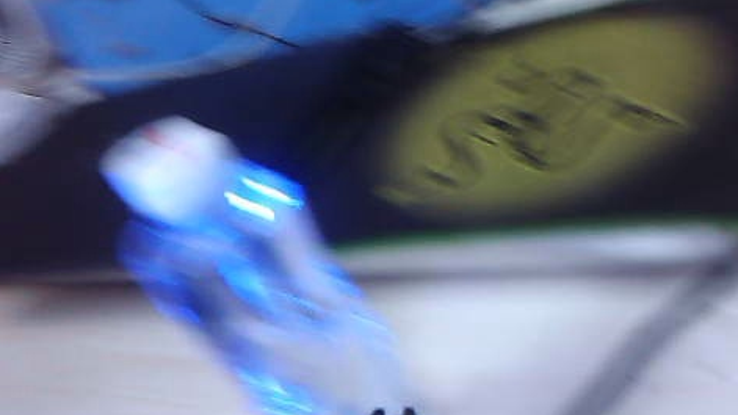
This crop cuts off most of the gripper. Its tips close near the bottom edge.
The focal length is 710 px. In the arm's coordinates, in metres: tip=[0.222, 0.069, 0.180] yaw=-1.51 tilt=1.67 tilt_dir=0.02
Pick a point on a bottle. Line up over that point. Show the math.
Bottle: pixel (248, 277)
Going straight down, the gripper lands: below the picture
Offset right in the picture ≈ -0.082 m
Offset up in the picture ≈ 0.118 m
Picture right, in the arm's axes = (cos(yaw), sin(yaw)) = (cos(-1.51), sin(-1.51)) = (0.061, -0.998)
Picture up, in the arm's axes = (-sin(yaw), cos(yaw)) = (0.998, 0.061)
Move = offset right × picture right + offset up × picture up = -0.082 × (0.061, -0.998) + 0.118 × (0.998, 0.061) = (0.113, 0.089) m
New position = tip + move = (0.222, 0.069) + (0.113, 0.089) = (0.335, 0.158) m
Length of the move = √(0.113² + 0.089²) = 0.144 m
Already lined up (within 0.02 m)? 0.144 ≥ 0.02, so no
